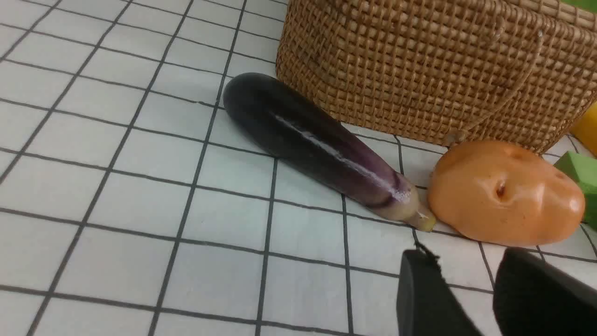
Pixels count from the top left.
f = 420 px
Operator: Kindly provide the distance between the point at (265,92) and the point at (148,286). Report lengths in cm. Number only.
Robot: 13.5
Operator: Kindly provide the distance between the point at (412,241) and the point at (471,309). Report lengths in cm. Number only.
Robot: 5.0
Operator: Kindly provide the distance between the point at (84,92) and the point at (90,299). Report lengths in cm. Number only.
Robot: 14.9
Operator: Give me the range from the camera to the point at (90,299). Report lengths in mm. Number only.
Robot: 189
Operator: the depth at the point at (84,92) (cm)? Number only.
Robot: 27.8
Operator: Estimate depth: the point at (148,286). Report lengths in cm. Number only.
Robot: 20.0
